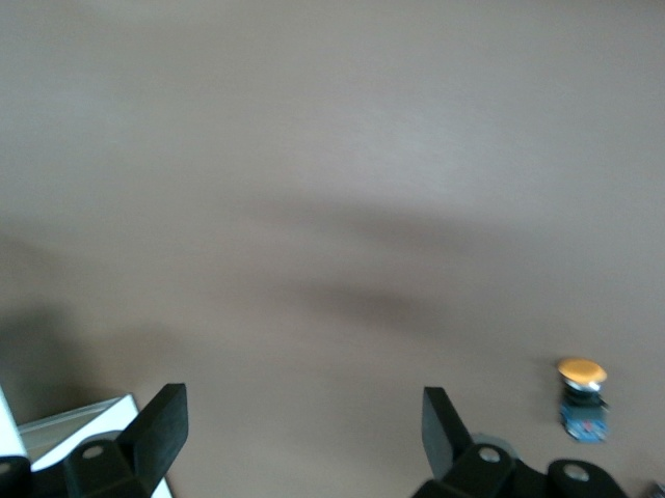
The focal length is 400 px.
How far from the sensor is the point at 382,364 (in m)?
0.472

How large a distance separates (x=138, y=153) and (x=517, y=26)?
17.23 inches

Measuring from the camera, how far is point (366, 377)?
1.570ft

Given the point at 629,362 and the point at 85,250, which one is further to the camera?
the point at 85,250

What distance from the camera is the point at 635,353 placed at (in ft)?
1.365

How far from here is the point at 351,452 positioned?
500 mm

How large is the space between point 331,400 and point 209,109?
37.6 centimetres

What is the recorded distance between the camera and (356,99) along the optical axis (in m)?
0.425

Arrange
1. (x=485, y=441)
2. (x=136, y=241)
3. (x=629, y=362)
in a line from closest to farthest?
(x=629, y=362) < (x=485, y=441) < (x=136, y=241)

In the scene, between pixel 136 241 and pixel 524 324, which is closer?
pixel 524 324

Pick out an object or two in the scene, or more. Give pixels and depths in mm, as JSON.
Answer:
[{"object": "yellow-capped button", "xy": [583, 396], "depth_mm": 411}]

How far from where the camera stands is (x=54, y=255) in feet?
1.750

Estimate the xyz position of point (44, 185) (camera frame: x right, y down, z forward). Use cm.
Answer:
(-37.8, -8.5, 51.7)

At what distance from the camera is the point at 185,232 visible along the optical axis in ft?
1.611

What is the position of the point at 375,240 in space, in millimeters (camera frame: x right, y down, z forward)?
(45, -12, 448)

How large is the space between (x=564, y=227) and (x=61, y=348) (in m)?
0.655

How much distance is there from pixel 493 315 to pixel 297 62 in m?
0.347

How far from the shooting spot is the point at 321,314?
47.6 centimetres
